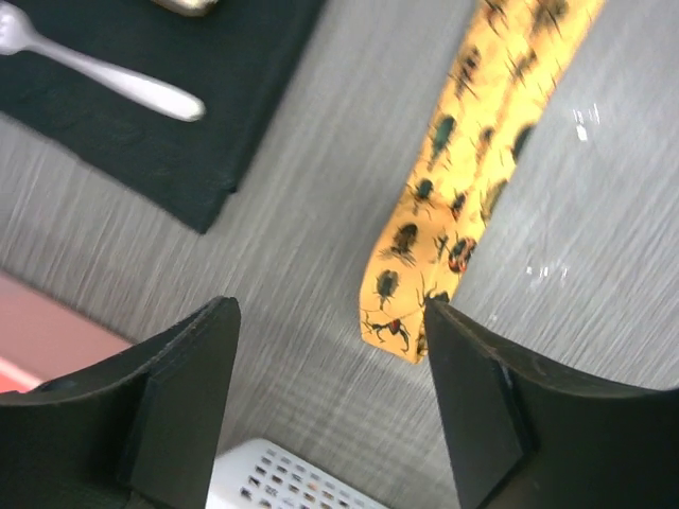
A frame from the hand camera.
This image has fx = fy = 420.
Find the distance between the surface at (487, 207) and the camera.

23.3 centimetres

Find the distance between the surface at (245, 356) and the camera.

28.0 centimetres

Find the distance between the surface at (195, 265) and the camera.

27.7 centimetres

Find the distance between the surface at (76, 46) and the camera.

26.2 centimetres

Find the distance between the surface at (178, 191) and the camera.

25.7 centimetres

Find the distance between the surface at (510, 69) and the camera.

21.8 centimetres

